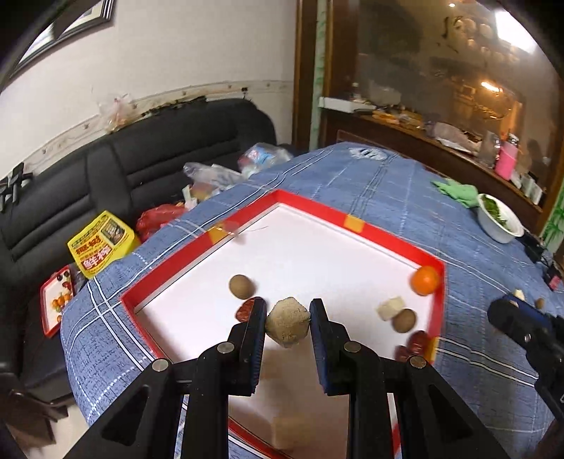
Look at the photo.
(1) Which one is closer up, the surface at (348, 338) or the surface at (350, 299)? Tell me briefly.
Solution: The surface at (348, 338), by the look of it.
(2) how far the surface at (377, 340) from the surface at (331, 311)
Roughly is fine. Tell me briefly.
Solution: Looks like 5 cm.
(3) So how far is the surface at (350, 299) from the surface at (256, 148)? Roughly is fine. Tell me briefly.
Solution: Estimated: 88 cm.
